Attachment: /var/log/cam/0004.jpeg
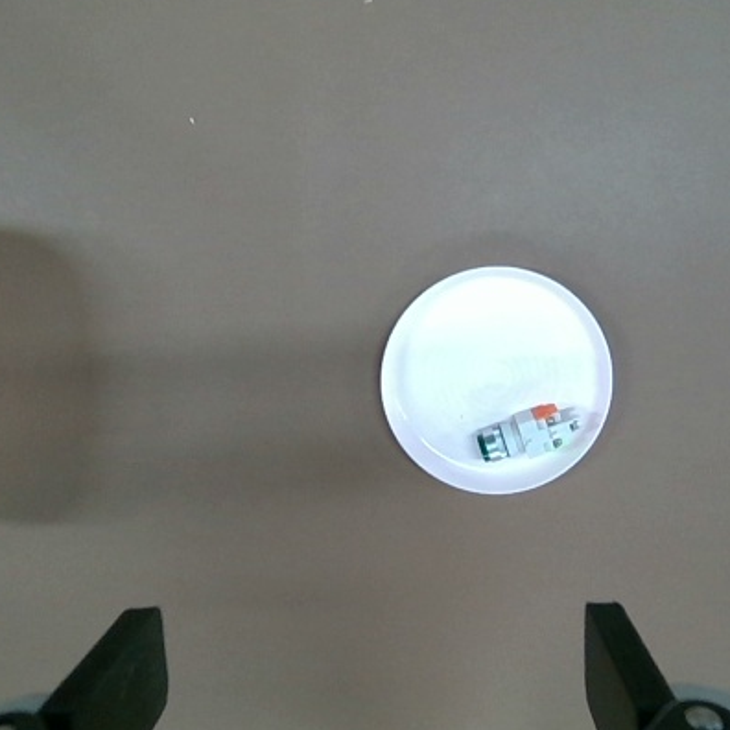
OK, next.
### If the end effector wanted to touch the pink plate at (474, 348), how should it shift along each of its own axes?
57 millimetres to the right, 19 millimetres up and 422 millimetres forward in the hand's frame.

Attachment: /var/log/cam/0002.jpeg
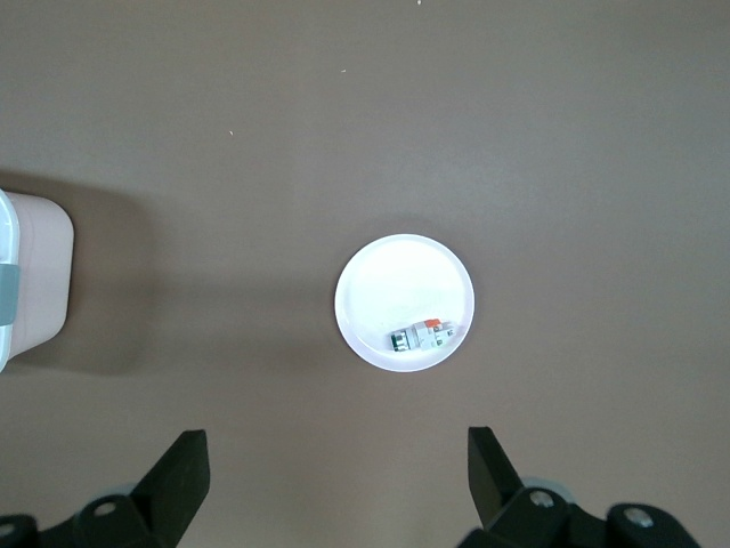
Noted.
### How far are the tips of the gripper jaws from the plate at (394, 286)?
437 millimetres, roughly.

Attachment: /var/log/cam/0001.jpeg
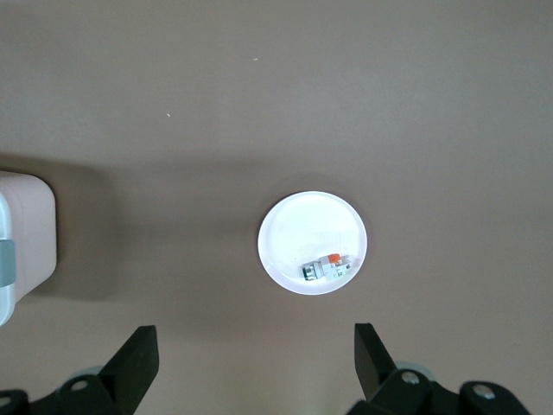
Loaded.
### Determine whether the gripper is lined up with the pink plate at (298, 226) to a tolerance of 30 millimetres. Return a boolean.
false

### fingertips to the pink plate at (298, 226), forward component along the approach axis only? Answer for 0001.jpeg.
I'd say 414 millimetres.

